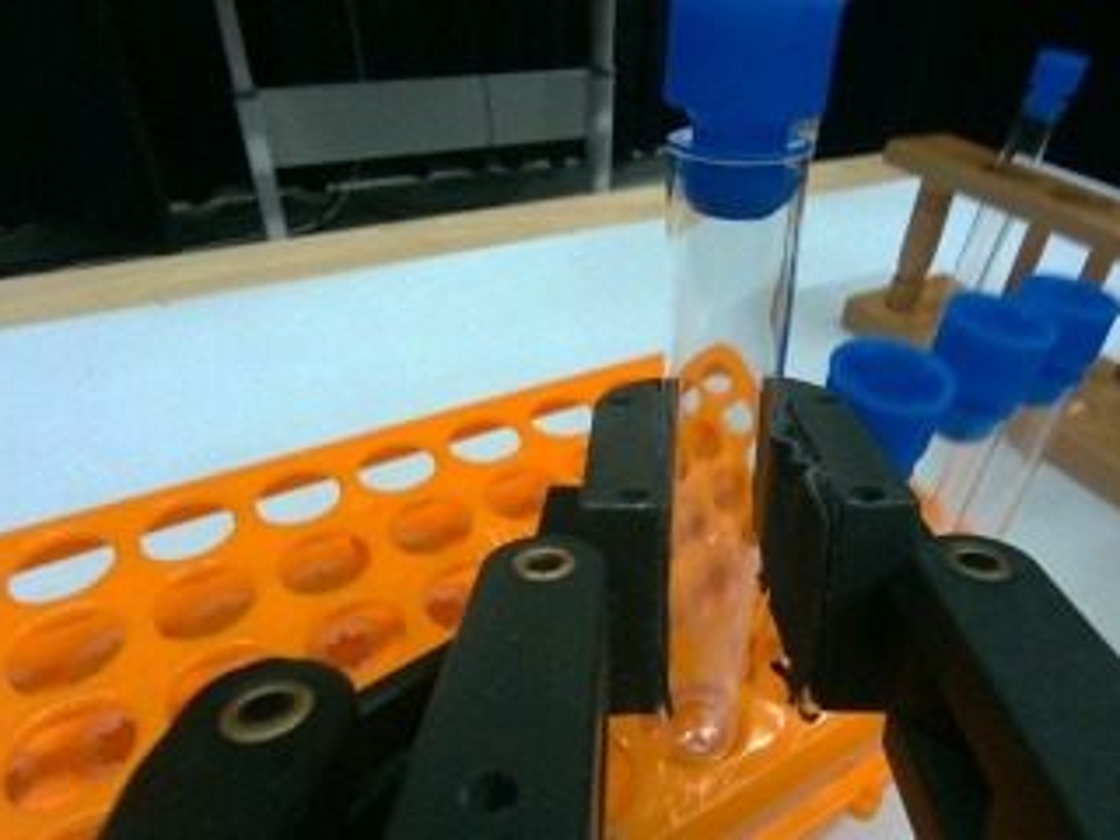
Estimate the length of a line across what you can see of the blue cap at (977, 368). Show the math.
Actual size ≈ 2.2 cm
Edges: (946, 431), (1011, 300)
Apparent size = √((1011 − 946)² + (431 − 300)²) = 146 px
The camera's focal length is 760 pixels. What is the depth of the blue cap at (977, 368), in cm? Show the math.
Depth = focal length × actual size / apparent size = 760 × 2.2 / 146 = 11.5 cm
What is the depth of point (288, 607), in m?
0.146
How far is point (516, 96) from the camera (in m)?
1.681
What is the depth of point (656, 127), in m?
2.389
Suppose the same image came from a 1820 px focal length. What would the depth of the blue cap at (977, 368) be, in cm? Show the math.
Depth = focal length × actual size / apparent size = 1820 × 2.2 / 146 = 27.4 cm
